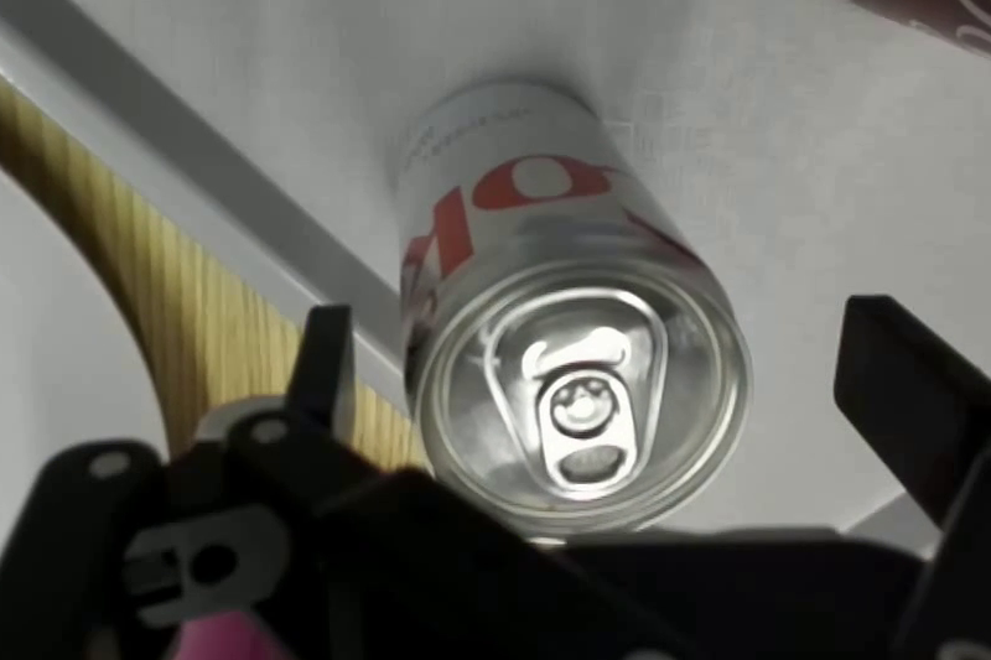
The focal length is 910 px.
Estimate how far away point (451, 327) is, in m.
0.14
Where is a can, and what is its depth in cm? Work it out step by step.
Pixel: (575, 367)
Opposite edges: (403, 327), (720, 285)
Span in pixels = sqrt((720 - 403)^2 + (327 - 285)^2) = 320 px
True span ≈ 5.3 cm
Distance = focal length * true span / span in pixels = 910 * 5.3 / 320 = 15.1 cm
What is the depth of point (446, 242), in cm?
16.4
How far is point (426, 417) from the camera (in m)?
0.15
